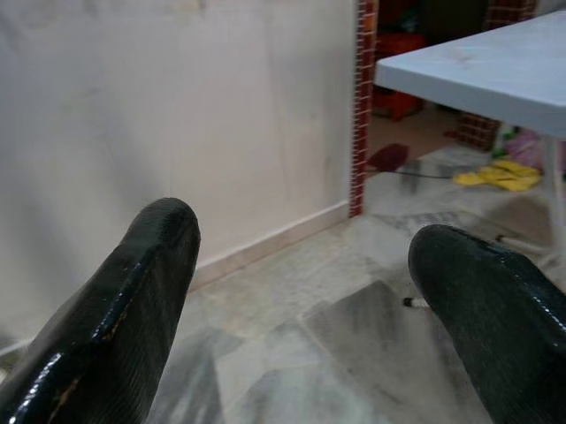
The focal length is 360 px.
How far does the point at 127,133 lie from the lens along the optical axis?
901 mm

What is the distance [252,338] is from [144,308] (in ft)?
3.41

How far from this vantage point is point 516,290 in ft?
0.22

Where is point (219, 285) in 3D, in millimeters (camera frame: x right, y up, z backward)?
(-222, -255, -1222)

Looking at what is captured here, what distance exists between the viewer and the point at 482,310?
76 mm

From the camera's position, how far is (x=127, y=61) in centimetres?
84.9

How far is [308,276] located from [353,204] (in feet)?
1.22

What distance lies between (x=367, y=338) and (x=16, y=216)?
3.110 ft

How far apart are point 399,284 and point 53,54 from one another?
44.31 inches

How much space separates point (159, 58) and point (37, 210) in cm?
47.1

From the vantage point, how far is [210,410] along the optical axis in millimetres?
889

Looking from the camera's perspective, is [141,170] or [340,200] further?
[340,200]

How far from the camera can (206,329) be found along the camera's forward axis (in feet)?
3.54

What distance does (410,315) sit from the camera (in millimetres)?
1062

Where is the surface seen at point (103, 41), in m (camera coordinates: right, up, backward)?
(-0.418, 0.388, -0.822)

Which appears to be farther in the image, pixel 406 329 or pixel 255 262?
pixel 255 262

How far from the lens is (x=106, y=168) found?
906 millimetres

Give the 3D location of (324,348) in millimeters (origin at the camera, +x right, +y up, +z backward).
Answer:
(107, -384, -1000)

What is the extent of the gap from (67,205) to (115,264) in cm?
97.2

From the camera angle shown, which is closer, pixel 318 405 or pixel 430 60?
pixel 430 60

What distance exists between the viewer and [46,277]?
3.090 feet

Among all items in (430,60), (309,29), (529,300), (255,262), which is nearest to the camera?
(529,300)

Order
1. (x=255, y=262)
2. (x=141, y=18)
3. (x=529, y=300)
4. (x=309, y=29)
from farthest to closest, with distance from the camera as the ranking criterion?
(x=255, y=262)
(x=309, y=29)
(x=141, y=18)
(x=529, y=300)
